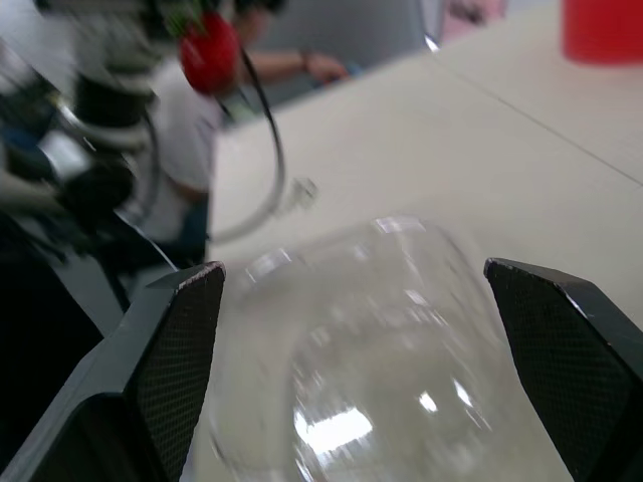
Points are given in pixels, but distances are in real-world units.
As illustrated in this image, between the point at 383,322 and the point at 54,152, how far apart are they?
301 millimetres

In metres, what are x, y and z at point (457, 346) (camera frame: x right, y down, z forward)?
(0.089, 0.070, 0.260)

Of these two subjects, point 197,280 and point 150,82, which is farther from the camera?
point 150,82

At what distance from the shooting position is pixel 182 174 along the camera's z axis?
2.894 feet

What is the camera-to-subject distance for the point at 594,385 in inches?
2.47

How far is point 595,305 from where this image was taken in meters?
0.067

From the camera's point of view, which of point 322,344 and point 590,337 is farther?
point 322,344

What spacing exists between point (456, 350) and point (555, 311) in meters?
0.200

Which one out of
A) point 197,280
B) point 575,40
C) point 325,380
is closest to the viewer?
point 197,280

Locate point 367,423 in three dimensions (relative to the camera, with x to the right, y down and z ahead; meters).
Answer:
(0.028, 0.114, 0.245)

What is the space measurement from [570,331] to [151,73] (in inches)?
13.01

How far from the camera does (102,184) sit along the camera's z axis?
34.0cm

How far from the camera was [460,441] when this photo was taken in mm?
219

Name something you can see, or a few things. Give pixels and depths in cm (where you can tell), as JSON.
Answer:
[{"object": "bowl", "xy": [382, 332], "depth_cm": 28.9}, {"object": "cherry", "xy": [209, 51]}]

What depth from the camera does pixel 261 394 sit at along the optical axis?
0.283 metres

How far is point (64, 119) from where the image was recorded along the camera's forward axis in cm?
31.8

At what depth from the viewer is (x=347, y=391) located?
0.265 meters

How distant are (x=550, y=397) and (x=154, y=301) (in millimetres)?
76
